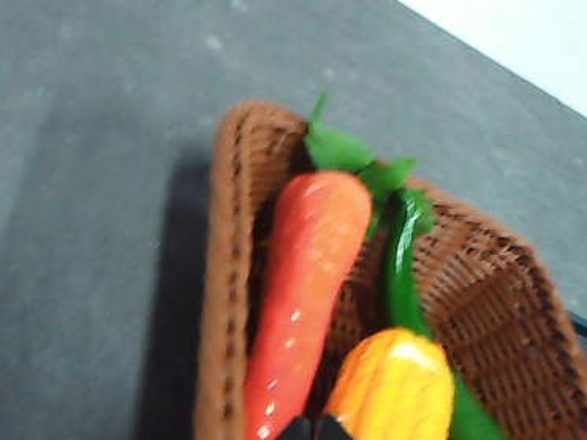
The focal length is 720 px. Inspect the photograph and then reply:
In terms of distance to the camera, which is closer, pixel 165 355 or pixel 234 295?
pixel 234 295

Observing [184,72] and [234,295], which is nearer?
[234,295]

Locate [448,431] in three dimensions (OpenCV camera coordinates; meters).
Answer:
(0.067, 0.091, 0.302)

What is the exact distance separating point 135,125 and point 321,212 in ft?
0.445

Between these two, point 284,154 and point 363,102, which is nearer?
point 284,154

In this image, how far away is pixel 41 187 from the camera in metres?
0.319

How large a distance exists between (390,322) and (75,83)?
0.664ft

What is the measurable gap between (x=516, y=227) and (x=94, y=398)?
0.391m

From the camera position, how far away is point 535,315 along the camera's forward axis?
365 millimetres

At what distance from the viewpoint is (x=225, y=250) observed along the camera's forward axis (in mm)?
252

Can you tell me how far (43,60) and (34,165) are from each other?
7.8 centimetres

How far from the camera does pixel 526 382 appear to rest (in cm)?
34.4

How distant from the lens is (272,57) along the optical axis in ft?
1.721

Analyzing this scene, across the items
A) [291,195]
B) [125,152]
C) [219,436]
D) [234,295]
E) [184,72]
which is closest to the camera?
[219,436]

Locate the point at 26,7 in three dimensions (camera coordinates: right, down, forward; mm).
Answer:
(-143, -114, 401)

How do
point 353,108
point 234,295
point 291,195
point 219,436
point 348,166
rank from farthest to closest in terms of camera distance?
point 353,108, point 348,166, point 291,195, point 234,295, point 219,436

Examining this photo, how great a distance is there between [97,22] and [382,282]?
22.9cm

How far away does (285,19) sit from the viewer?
0.580 m

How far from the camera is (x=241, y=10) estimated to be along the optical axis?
54.6 cm

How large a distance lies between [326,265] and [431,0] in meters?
0.560

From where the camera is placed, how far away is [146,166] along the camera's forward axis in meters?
0.365

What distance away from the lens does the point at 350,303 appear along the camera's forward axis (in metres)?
0.359

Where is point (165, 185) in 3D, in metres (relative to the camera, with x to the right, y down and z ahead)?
(-0.064, -0.017, 0.364)
